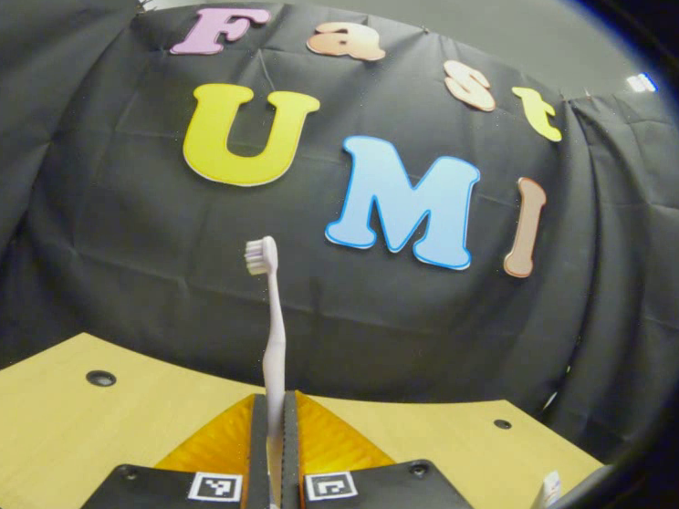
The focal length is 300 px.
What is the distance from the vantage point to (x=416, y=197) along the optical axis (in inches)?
26.26

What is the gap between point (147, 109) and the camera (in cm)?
55.9

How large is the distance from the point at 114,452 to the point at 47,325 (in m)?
0.532

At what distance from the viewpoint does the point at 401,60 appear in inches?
28.30

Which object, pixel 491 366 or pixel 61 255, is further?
pixel 491 366

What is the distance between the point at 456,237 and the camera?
2.233 feet

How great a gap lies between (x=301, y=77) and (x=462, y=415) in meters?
1.038

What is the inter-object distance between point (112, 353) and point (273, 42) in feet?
3.431

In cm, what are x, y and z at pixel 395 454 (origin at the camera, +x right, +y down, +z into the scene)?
(12.3, 37.6, 38.1)

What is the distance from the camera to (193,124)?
0.579m

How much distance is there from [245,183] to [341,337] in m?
0.430

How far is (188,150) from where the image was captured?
1.872 ft

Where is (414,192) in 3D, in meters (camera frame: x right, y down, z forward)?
(0.184, -0.166, 0.667)

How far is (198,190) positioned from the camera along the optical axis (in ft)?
1.874

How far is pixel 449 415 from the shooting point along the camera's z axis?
553mm

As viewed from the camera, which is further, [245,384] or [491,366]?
[491,366]

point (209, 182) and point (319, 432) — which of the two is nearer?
point (319, 432)
